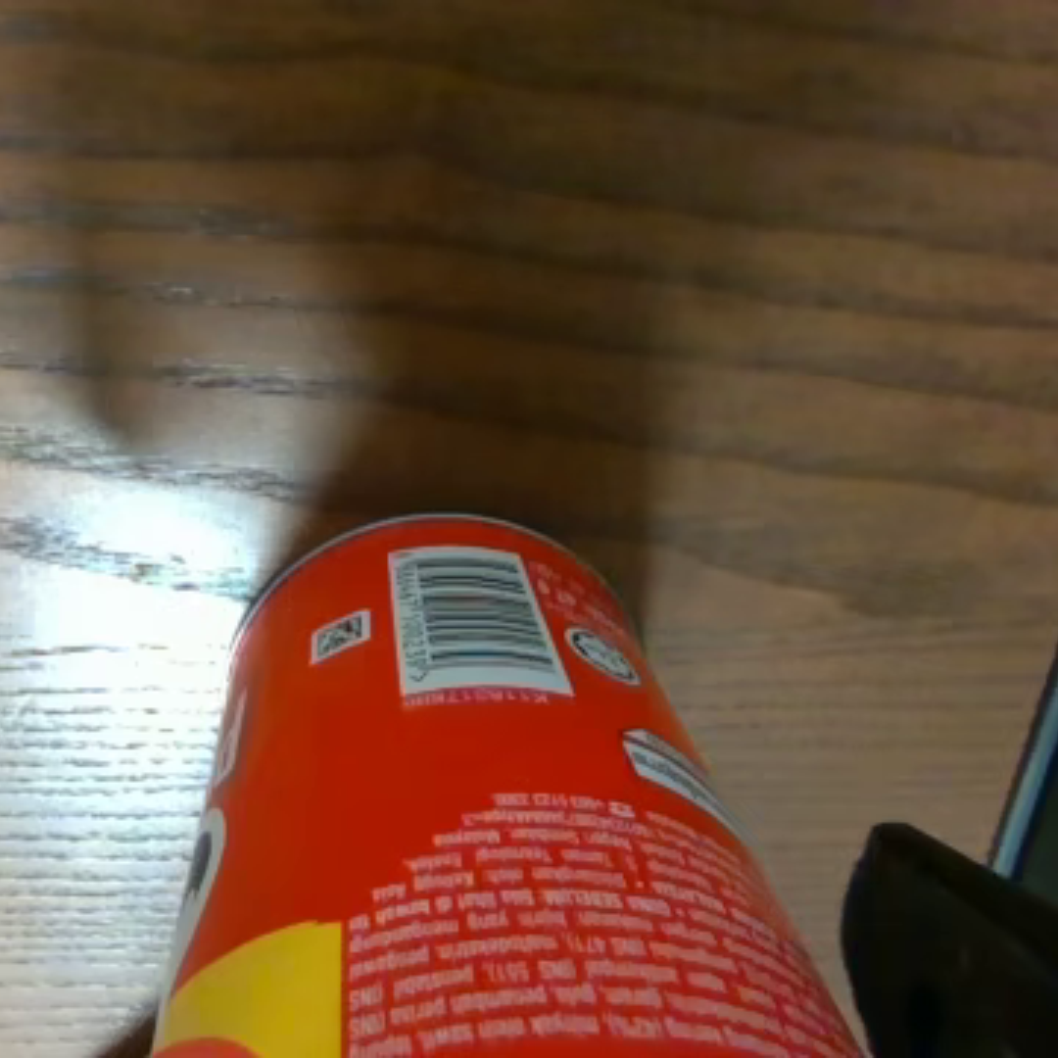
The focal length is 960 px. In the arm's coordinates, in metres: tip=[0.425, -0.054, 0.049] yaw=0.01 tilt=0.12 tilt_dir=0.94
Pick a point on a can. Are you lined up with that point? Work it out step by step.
Can: pixel (477, 886)
Spot straight below the gripper: (365, 621)
Gap right in the image ~ 0.007 m
Gap up in the image ~ 0.009 m (as if seen from straight overhead; perspective puts the point's pixel below the landing spot)
Image right, in the arm's axes = (cos(yaw), sin(yaw)) = (cos(0.01), sin(0.01)) = (1.000, 0.010)
Image up, in the arm's axes = (-sin(yaw), cos(yaw)) = (-0.010, 1.000)
Move = gap right * image right + gap up * image up = 0.007 * (1.000, 0.010) + 0.009 * (-0.010, 1.000) = (0.007, 0.009) m
New position = tip + move = (0.425, -0.054) + (0.007, 0.009) = (0.432, -0.045) m
Distance to move = sqrt(0.007**2 + 0.009**2) = 0.011 m
Lined up (within 0.02 m)? 0.011 < 0.02, so yes
